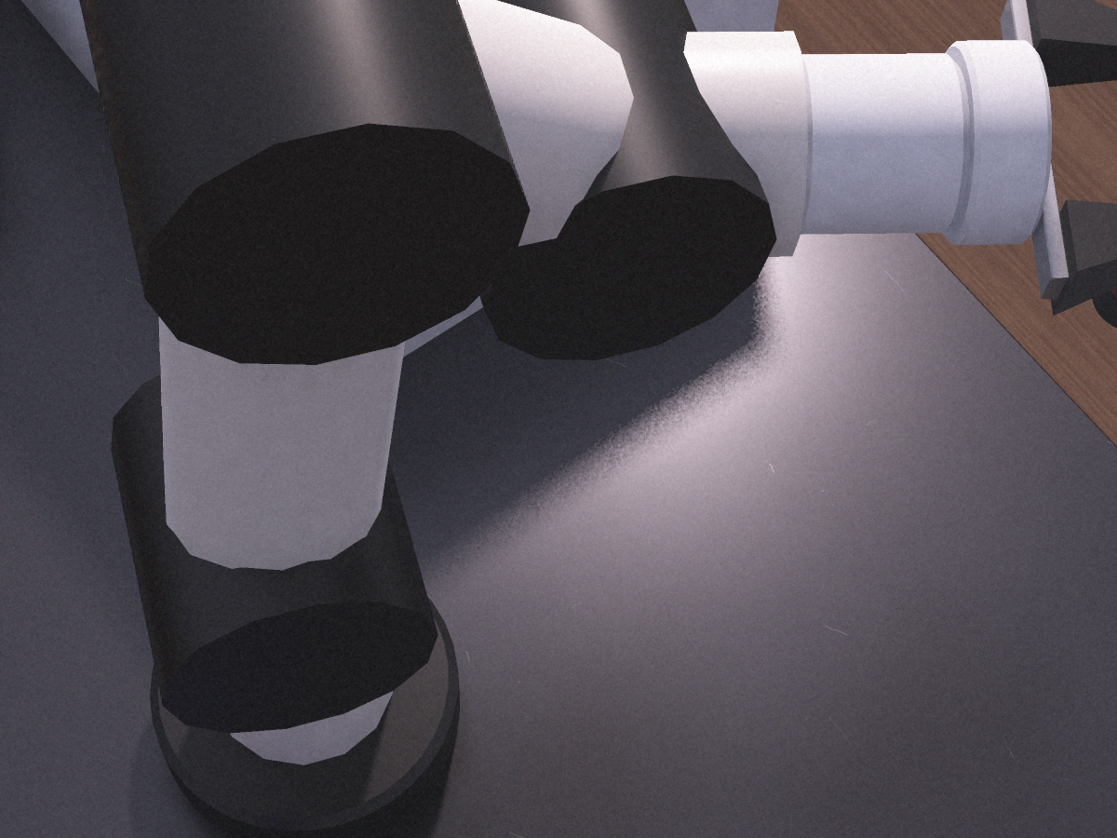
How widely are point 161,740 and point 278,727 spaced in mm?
110

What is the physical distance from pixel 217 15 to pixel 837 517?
52.0 centimetres

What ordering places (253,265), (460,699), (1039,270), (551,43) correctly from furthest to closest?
(460,699)
(1039,270)
(551,43)
(253,265)

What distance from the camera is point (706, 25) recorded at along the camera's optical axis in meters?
0.94

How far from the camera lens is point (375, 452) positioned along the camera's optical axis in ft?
2.16

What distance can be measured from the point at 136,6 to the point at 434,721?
417 millimetres

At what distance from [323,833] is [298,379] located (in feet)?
1.02

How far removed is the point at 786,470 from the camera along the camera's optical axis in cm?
95.8

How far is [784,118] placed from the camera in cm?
65.6

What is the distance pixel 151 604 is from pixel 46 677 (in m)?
0.21

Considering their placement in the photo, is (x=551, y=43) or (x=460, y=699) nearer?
(x=551, y=43)

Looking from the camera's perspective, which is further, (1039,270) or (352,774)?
(352,774)

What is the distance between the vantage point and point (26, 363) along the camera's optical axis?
98.2 centimetres

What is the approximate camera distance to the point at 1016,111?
0.66 m

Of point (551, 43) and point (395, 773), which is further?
point (395, 773)

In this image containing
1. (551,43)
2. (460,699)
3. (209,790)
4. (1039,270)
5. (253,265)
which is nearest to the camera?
(253,265)

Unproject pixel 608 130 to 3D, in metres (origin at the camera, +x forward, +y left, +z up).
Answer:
(0.622, -0.015, 0.089)

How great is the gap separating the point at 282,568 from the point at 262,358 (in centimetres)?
15.7

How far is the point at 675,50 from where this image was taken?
0.66 m

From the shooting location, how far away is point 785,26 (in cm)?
210.2

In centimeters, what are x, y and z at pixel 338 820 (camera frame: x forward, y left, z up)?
(83.5, 9.1, -16.6)

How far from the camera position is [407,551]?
72.9 cm

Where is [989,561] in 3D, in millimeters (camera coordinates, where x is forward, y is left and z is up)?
(936, -200, -66)
